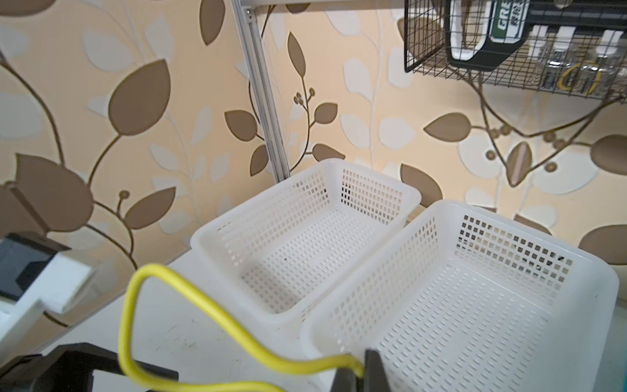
Query: At what distance from the camera does the surface at (546, 250) appear, in cm?
Result: The surface at (546, 250) sits about 37.2 cm away.
Query: distance camera the surface at (530, 11)
(Unit: cm)
Result: Approximately 23.5 cm.
Query: Work out whether the surface at (303, 75) or the surface at (595, 360) is the more distant one.
Result: Farther: the surface at (303, 75)
